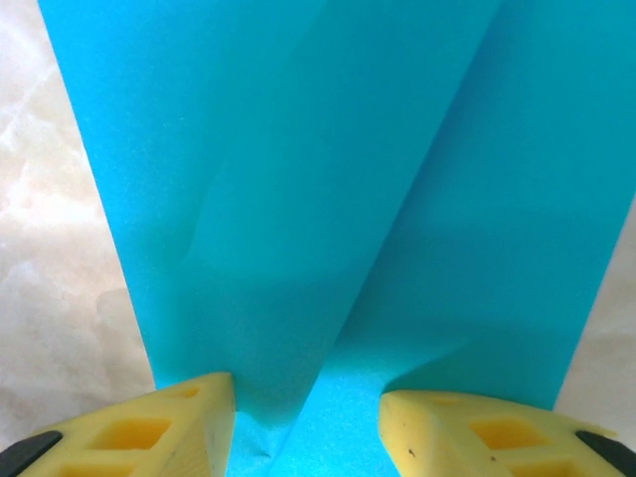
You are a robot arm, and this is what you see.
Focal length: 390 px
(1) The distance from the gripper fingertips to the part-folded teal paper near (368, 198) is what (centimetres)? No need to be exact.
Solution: 5 centimetres from the fingertips.
